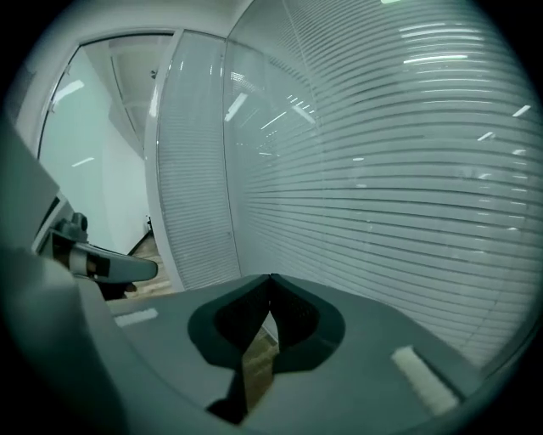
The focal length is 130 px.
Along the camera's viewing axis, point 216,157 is 75 cm out.
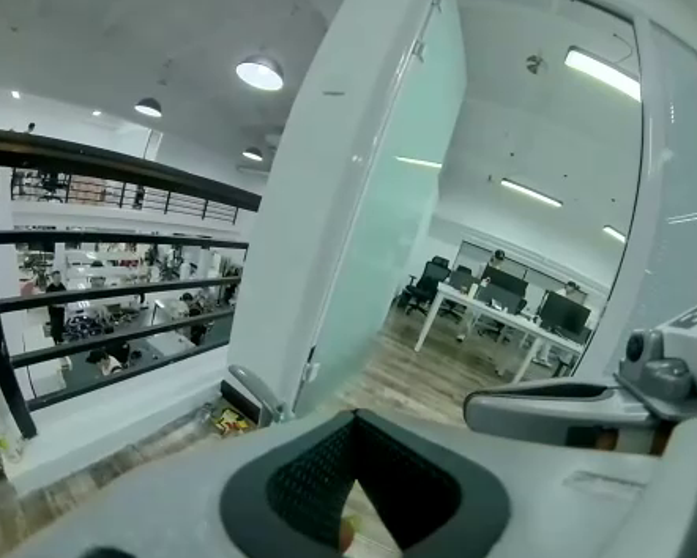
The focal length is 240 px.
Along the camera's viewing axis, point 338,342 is 112 cm out.
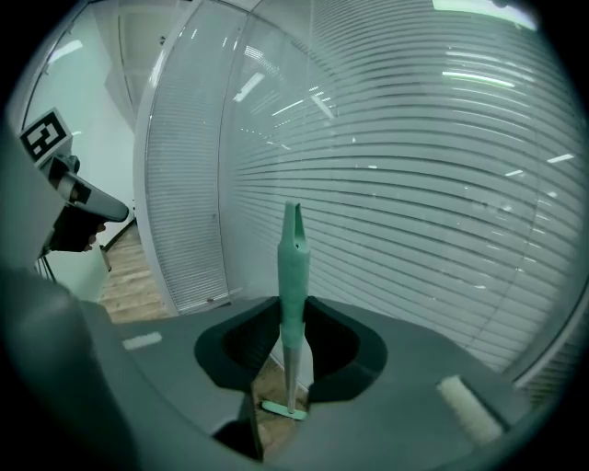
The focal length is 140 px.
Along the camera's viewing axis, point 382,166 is 19 cm out.
